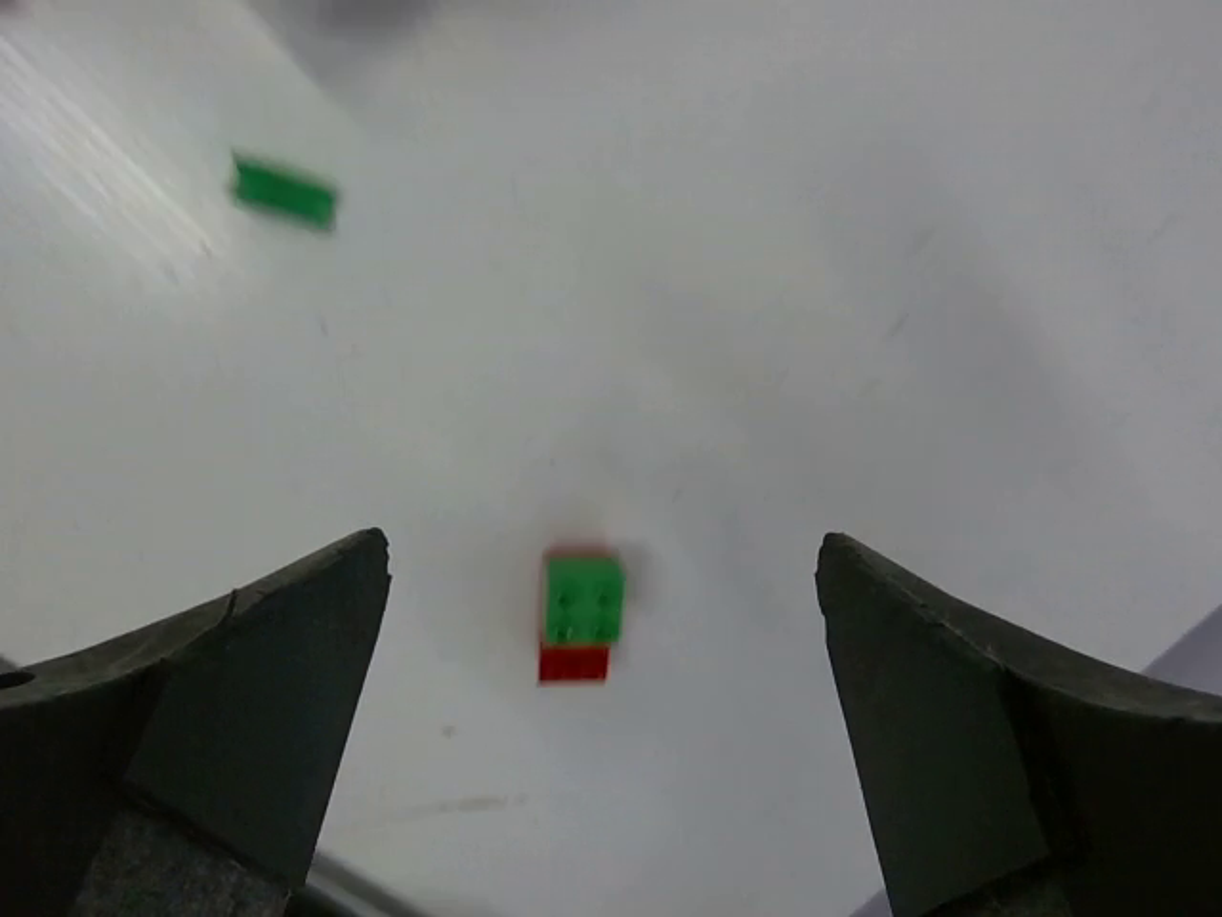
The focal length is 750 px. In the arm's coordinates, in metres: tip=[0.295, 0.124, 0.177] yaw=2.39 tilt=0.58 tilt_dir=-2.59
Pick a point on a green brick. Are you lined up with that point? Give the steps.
Green brick: at (285, 190)
Where the gripper would land: (550, 374)
Gap right in the image ≈ -0.092 m
Gap up in the image ≈ 0.071 m
Image right, in the arm's axes = (cos(yaw), sin(yaw)) = (cos(2.39), sin(2.39)) = (-0.731, 0.683)
Image up, in the arm's axes = (-sin(yaw), cos(yaw)) = (-0.683, -0.731)
Move = gap right × image right + gap up × image up = -0.092 × (-0.731, 0.683) + 0.071 × (-0.683, -0.731) = (0.019, -0.115) m
Target = tip + move = (0.295, 0.124) + (0.019, -0.115) = (0.314, 0.009) m
Length of the move = √(0.019² + (-0.115)²) = 0.117 m
Lined up (within 0.02 m)? 0.117 ≥ 0.02, so no
